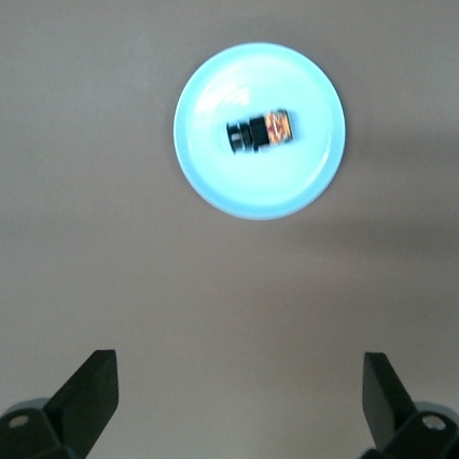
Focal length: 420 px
Prompt: Forward gap along the tool axis between gripper tips and the blue plate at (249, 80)? (Unit: mm)
Response: 300 millimetres along the approach axis.

